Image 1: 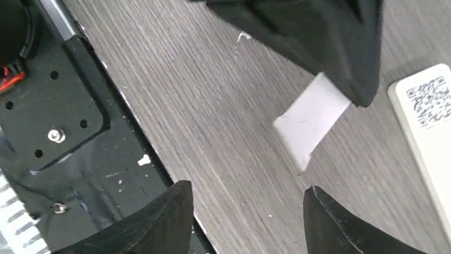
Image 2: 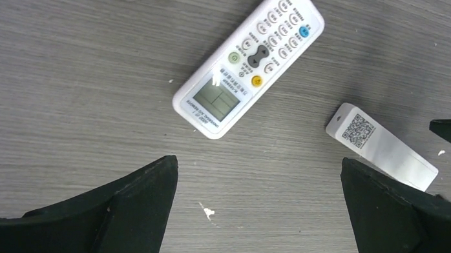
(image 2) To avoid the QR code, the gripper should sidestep left.
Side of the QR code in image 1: right.
